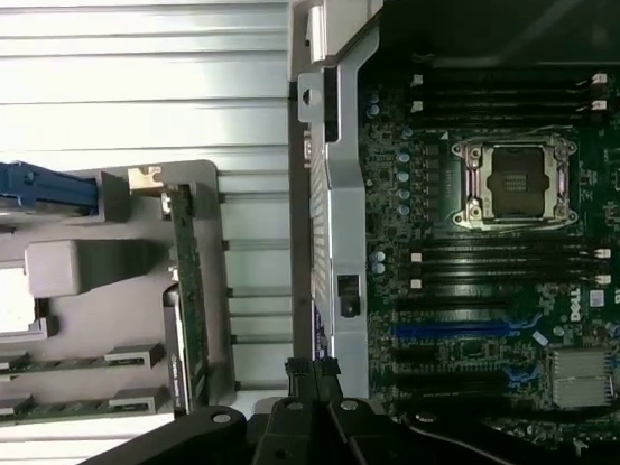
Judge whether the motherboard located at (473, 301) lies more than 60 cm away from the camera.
Nope.

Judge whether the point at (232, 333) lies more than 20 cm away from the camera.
Yep.

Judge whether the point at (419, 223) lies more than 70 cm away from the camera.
Nope.

